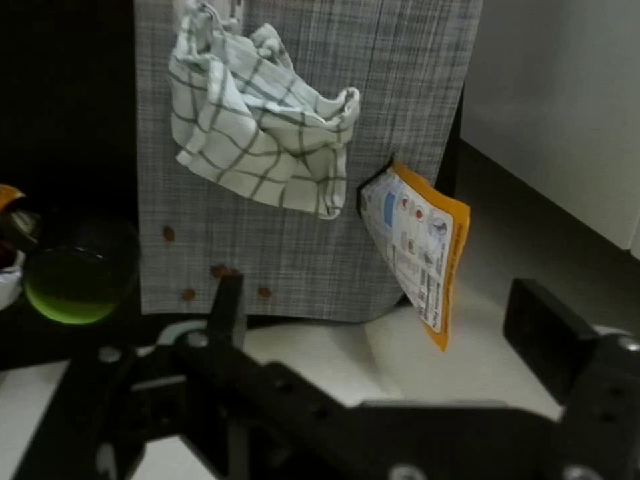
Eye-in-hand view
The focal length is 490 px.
<question>Guess how far the surface at [21, 134] is from the lens. Use mm.</question>
<answer>About 458mm</answer>
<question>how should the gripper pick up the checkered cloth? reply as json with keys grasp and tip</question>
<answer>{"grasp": "pinch a raised fold", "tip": "lift it slowly so it doesn't drag anything along"}</answer>
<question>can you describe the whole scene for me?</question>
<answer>a crumpled white cloth with a dark check pattern lies on a grey woven-look surface, with a few small brown bits near it. a packet with orange edges and a printed label sits at the right edge of that surface, and something green and roundish is in the dark area on the left. black gripper parts fill the bottom of the view.</answer>
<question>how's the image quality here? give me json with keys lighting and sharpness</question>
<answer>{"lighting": "dim, with very dark areas on the left", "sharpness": "a bit soft"}</answer>
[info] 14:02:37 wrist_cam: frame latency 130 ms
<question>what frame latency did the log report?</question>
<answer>130 ms</answer>
<question>Estimate depth: the surface at [317, 87]. Use mm.</question>
<answer>About 496mm</answer>
<question>Between the surface at [603, 28] and the surface at [347, 415], which is nearer the lens?</question>
<answer>The surface at [347, 415]</answer>
<question>Work out which of the surface at [247, 458] and the point @ [419, 247] is closer to the camera.</question>
<answer>The surface at [247, 458]</answer>
